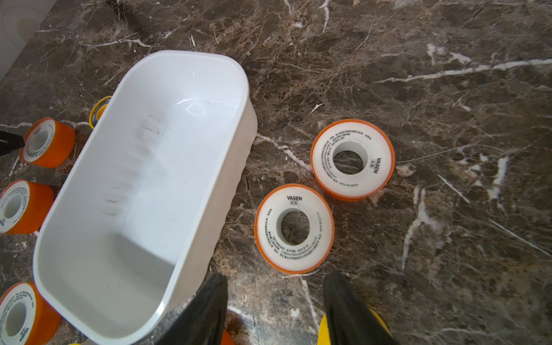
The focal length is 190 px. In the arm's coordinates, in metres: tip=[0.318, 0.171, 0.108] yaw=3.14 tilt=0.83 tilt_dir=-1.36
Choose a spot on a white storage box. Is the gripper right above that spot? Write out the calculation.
White storage box: at (133, 224)
Spot straight below the gripper: (295, 266)
Error right in the image ≈ -0.202 m
Error up in the image ≈ 0.037 m
Image right, in the arm's axes = (cos(yaw), sin(yaw)) = (cos(3.14), sin(3.14)) = (-1.000, 0.002)
Image up, in the arm's axes = (-sin(yaw), cos(yaw)) = (-0.002, -1.000)
Move = error right × image right + error up × image up = -0.202 × (-1.000, 0.002) + 0.037 × (-0.002, -1.000) = (0.202, -0.037) m
New position = tip + move = (0.318, 0.171) + (0.202, -0.037) = (0.520, 0.134) m
Distance to move = √(0.202² + (-0.037)²) = 0.205 m
Lined up (within 0.02 m)? 0.205 ≥ 0.02, so no
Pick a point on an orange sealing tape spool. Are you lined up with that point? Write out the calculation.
Orange sealing tape spool: at (50, 137)
Spot straight below the gripper: (295, 266)
Error right in the image ≈ -0.368 m
Error up in the image ≈ 0.157 m
Image right, in the arm's axes = (cos(yaw), sin(yaw)) = (cos(3.14), sin(3.14)) = (-1.000, 0.002)
Image up, in the arm's axes = (-sin(yaw), cos(yaw)) = (-0.002, -1.000)
Move = error right × image right + error up × image up = -0.368 × (-1.000, 0.002) + 0.157 × (-0.002, -1.000) = (0.368, -0.158) m
New position = tip + move = (0.318, 0.171) + (0.368, -0.158) = (0.686, 0.013) m
Distance to move = √(0.368² + (-0.158)²) = 0.400 m
Lined up (within 0.02 m)? 0.400 ≥ 0.02, so no
